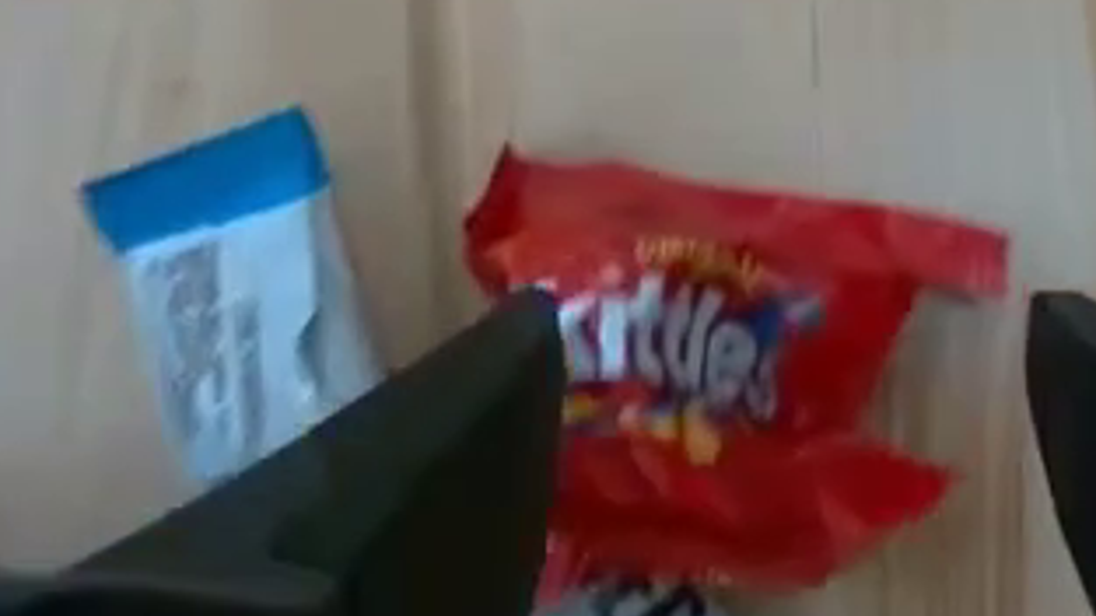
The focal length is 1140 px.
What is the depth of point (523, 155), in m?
0.172
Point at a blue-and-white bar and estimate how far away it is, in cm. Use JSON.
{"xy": [222, 295], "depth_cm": 15.6}
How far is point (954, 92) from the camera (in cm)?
17.1
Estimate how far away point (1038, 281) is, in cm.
16.5
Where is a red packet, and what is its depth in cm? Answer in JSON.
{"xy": [709, 351], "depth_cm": 14.8}
